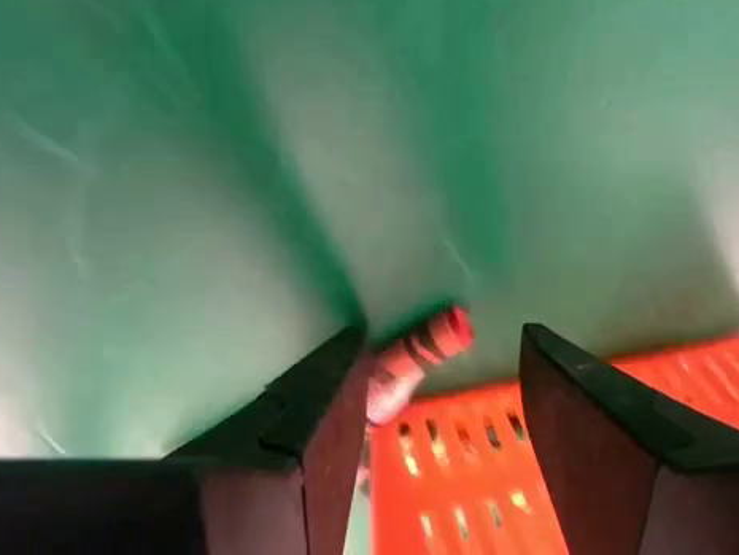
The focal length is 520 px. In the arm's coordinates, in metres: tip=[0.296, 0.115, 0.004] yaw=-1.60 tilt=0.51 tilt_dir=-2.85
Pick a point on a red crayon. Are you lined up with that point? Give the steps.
Red crayon: at (425, 341)
Going straight down, the gripper lands at: (449, 341)
Error right in the image ≈ -0.005 m
Error up in the image ≈ 0.000 m
Image right, in the arm's axes = (cos(yaw), sin(yaw)) = (cos(-1.60), sin(-1.60)) = (-0.029, -1.000)
Image up, in the arm's axes = (-sin(yaw), cos(yaw)) = (1.000, -0.029)
Move = error right · image right + error up · image up = -0.005 · (-0.029, -1.000) + 0.000 · (1.000, -0.029) = (0.000, 0.005) m
New position = tip + move = (0.296, 0.115) + (0.000, 0.005) = (0.296, 0.120) m
Length of the move = √(0.000² + 0.005²) = 0.005 m
Lined up (within 0.02 m)? 0.005 < 0.02, so yes
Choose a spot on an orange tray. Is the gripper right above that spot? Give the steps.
Orange tray: at (706, 380)
Going straight down, the gripper lands at: (449, 341)
Error right in the image ≈ 0.076 m
Error up in the image ≈ -0.035 m
Image right, in the arm's axes = (cos(yaw), sin(yaw)) = (cos(-1.60), sin(-1.60)) = (-0.029, -1.000)
Image up, in the arm's axes = (-sin(yaw), cos(yaw)) = (1.000, -0.029)
Move = error right · image right + error up · image up = 0.076 · (-0.029, -1.000) + (-0.035) · (1.000, -0.029) = (-0.037, -0.075) m
New position = tip + move = (0.296, 0.115) + (-0.037, -0.075) = (0.259, 0.040) m
Length of the move = √((-0.037)² + (-0.075)²) = 0.084 m
Lined up (within 0.02 m)? 0.084 ≥ 0.02, so no
